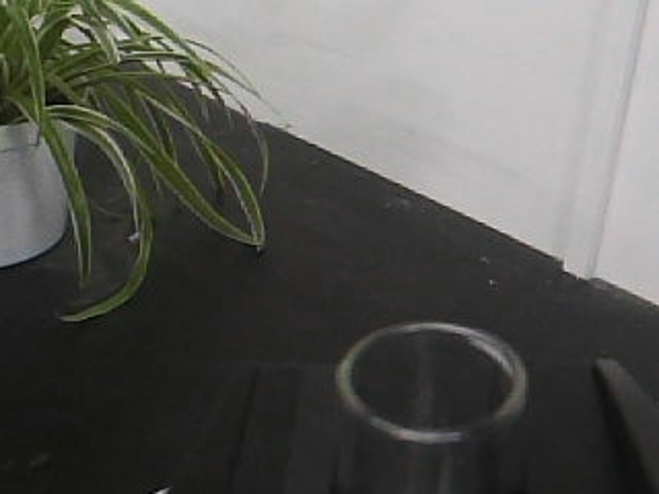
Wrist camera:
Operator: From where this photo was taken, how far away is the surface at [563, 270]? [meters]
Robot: 0.909 m.
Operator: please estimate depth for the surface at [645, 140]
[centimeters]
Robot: 82.8 cm.
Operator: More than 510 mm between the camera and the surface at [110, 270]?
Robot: Yep.
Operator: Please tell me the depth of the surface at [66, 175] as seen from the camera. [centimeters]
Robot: 67.3 cm.
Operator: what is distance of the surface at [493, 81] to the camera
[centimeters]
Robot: 92.2 cm.
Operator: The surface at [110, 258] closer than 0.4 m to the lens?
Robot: Nope.
